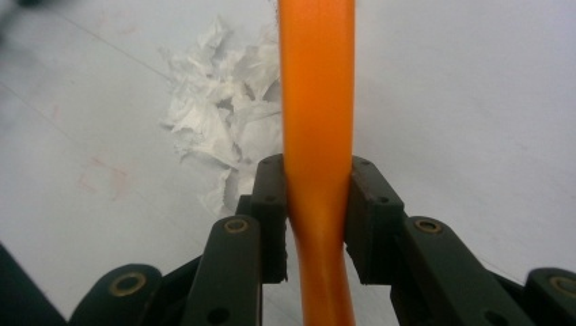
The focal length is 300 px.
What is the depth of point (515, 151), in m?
0.17
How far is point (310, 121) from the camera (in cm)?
8.6
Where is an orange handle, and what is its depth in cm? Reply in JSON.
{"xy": [317, 21], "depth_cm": 8.0}
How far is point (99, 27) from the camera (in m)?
0.29
